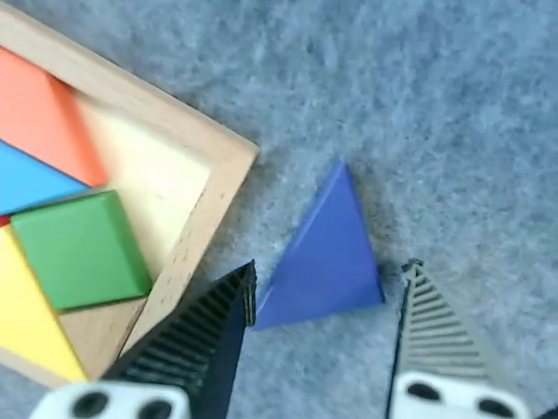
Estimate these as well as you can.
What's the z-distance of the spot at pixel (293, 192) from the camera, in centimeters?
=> ~12.1 centimeters
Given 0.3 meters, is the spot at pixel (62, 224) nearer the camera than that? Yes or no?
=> yes
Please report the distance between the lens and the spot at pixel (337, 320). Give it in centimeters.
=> ~13.5 centimeters
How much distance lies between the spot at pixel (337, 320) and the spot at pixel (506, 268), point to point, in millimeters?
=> ~56 millimeters
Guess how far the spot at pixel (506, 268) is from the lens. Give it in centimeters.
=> ~12.2 centimeters
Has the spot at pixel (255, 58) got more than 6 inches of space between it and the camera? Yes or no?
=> no
